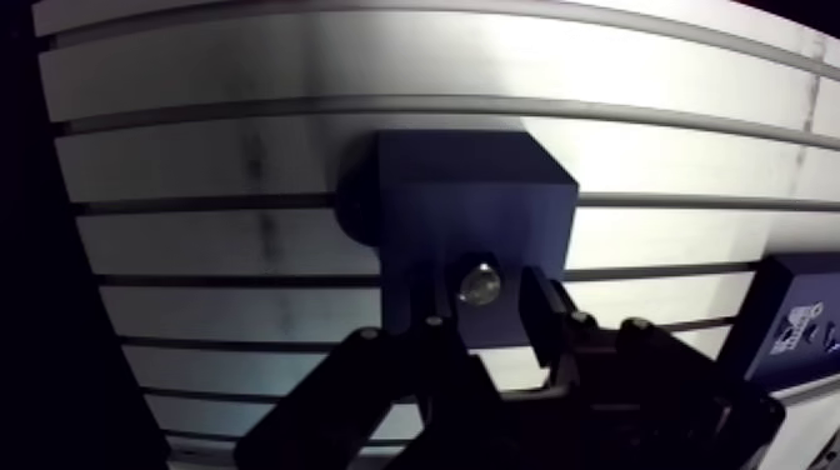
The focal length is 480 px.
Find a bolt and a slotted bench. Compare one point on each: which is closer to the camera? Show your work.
Bolt: at (479, 281), depth ≈ 17.8 cm
Slotted bench: at (225, 250), depth ≈ 25.6 cm
Comparison: 17.8 < 25.6
Closer to the camera: bolt
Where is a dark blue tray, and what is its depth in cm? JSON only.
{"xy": [778, 306], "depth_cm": 26.3}
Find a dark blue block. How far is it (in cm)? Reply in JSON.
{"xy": [475, 188], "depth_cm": 17.0}
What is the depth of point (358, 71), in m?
0.213
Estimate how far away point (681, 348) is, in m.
0.117
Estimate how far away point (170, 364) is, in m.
0.297
